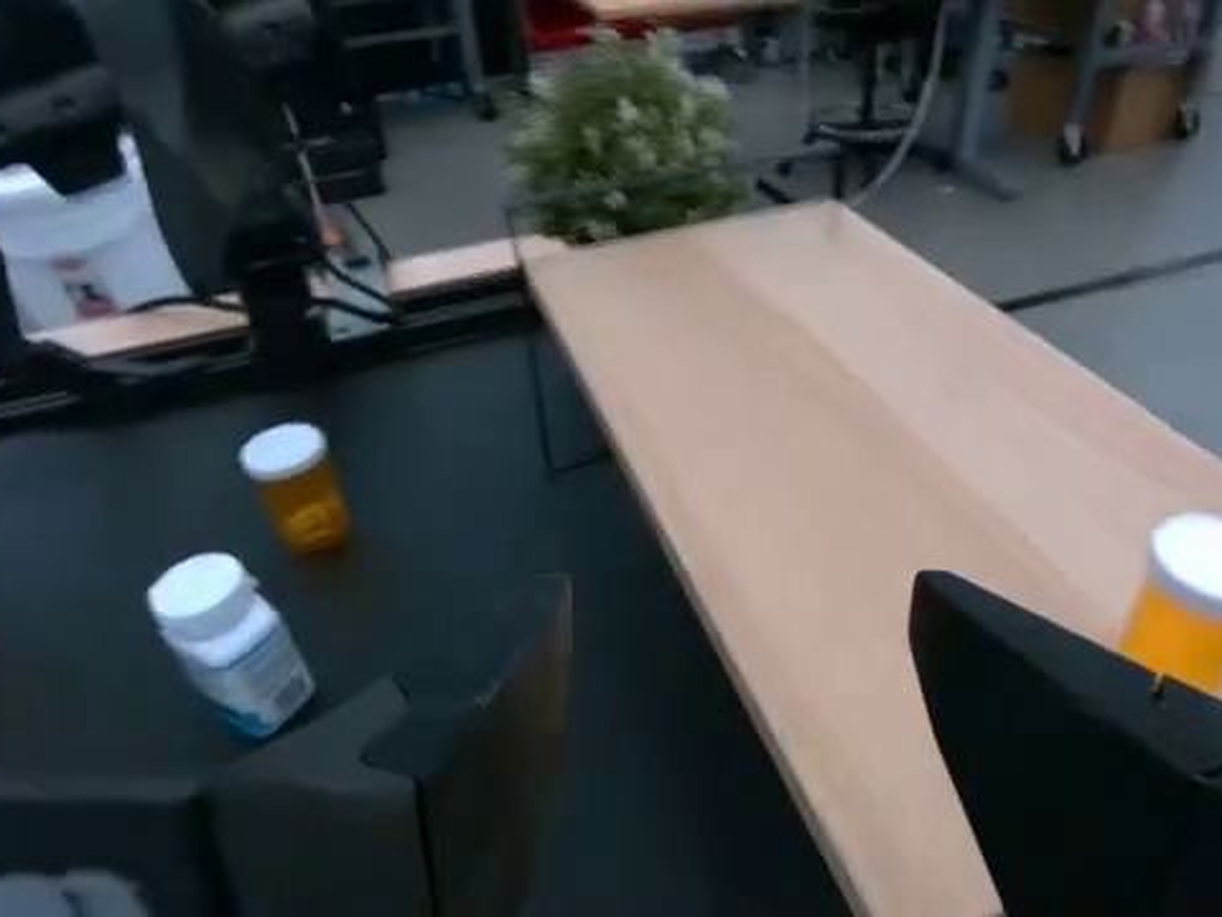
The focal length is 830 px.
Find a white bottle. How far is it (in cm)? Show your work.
Location: (225, 632)
Endpoints: (176, 566), (286, 716)
Apparent size = √((286 − 176)² + (716 − 566)²) = 186 px
Real size ≈ 8.7 cm
Depth = focal length × real size ÷ apparent size = 830 × 8.7 ÷ 186 = 38.8 cm
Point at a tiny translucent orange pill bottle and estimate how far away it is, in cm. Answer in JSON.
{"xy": [1220, 582], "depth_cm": 16.7}
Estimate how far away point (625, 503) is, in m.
0.512
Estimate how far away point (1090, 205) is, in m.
2.763
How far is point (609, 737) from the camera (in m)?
0.384
